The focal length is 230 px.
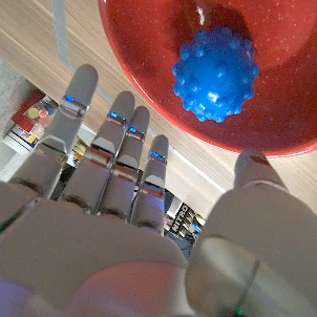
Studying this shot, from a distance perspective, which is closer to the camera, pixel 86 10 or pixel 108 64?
pixel 86 10

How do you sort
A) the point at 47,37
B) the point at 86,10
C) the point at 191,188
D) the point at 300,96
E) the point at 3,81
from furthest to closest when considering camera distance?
1. the point at 3,81
2. the point at 191,188
3. the point at 47,37
4. the point at 86,10
5. the point at 300,96

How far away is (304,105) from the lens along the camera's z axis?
0.518ft

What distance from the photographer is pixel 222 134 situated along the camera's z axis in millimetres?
206

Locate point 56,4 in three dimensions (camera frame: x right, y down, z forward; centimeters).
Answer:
(-12.2, -16.9, 27.7)

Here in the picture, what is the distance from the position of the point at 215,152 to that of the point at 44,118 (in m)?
0.679

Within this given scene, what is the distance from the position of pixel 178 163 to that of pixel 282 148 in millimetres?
297

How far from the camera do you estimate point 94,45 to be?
0.982 ft

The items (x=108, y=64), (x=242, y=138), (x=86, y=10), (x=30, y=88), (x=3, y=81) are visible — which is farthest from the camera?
(x=30, y=88)

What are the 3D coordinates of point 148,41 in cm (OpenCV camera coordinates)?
(-0.8, -8.9, 19.3)

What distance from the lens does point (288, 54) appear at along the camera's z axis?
166 millimetres

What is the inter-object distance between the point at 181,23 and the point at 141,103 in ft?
0.541

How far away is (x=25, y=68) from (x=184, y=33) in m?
0.476

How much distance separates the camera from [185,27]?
19.3cm

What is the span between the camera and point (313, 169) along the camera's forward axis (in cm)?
24.9

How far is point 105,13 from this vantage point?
155 mm

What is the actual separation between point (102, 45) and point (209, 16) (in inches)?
6.30

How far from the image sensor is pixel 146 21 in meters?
0.181

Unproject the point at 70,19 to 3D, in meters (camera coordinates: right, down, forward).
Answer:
(-0.108, -0.157, 0.284)

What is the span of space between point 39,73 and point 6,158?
0.837m

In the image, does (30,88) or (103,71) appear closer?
(103,71)

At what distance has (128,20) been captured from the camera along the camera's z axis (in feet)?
0.562

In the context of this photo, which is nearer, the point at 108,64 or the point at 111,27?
the point at 111,27
